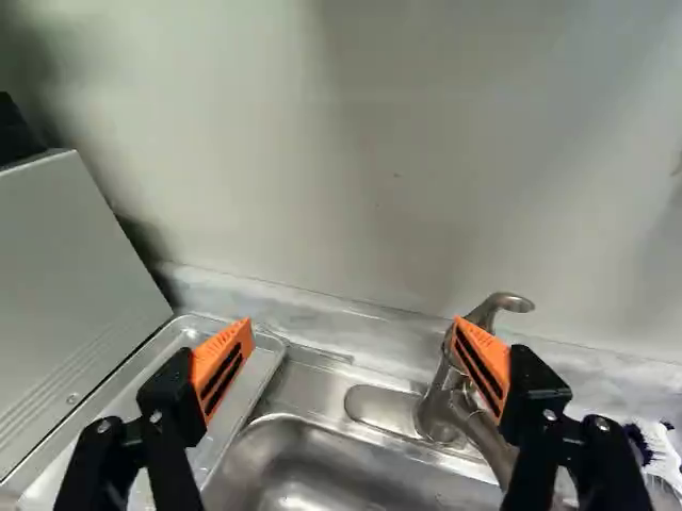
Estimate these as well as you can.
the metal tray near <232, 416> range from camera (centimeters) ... 36
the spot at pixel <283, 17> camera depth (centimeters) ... 22
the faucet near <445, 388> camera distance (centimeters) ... 27
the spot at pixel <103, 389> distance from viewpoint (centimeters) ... 37
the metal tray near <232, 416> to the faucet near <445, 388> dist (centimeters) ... 29
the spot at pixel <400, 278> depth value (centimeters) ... 36
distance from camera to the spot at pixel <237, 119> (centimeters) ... 29
